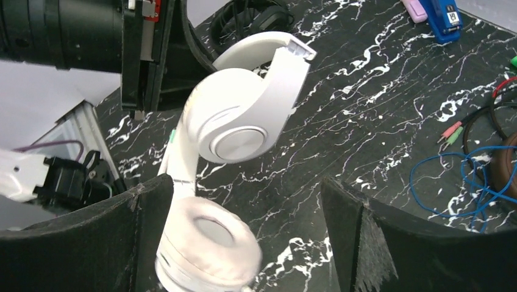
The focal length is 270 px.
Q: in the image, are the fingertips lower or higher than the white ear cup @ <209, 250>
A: higher
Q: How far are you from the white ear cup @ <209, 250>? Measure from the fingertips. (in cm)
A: approx. 6.5 cm
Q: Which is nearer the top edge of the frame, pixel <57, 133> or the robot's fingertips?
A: pixel <57, 133>
